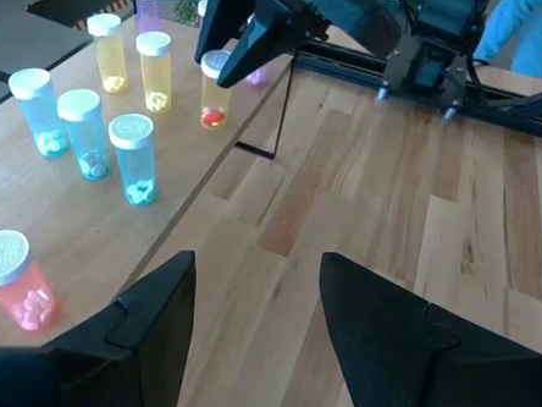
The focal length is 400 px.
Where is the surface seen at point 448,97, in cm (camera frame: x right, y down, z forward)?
(26.8, -16.2, 63.0)

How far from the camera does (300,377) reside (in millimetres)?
350

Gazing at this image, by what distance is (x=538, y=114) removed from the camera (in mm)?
611

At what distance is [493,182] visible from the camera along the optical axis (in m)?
0.551

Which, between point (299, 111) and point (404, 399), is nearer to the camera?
point (404, 399)

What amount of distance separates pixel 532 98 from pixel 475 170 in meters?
0.153

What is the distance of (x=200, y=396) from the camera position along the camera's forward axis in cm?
32.6

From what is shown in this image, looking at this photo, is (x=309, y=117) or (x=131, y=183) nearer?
(x=131, y=183)

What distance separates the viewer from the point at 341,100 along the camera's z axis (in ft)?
2.075

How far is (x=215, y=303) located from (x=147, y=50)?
235mm

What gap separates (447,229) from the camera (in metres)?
0.486

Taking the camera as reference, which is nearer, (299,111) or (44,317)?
(44,317)

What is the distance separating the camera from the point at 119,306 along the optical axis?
0.070 meters

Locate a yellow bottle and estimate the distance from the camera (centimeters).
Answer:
(214, 100), 31.4 centimeters

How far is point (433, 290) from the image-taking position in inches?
16.83

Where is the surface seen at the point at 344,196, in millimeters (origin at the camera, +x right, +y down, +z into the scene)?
(89, -9, 499)

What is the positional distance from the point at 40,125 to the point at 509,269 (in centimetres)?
48.2

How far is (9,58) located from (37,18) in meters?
0.450
